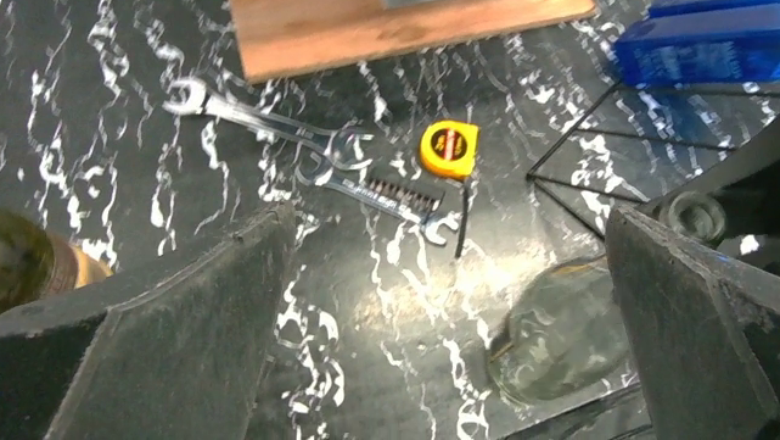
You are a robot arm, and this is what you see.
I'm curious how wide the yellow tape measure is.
57 mm.
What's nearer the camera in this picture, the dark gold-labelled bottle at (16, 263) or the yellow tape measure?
The dark gold-labelled bottle.
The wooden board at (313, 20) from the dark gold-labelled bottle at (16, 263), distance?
394 mm.
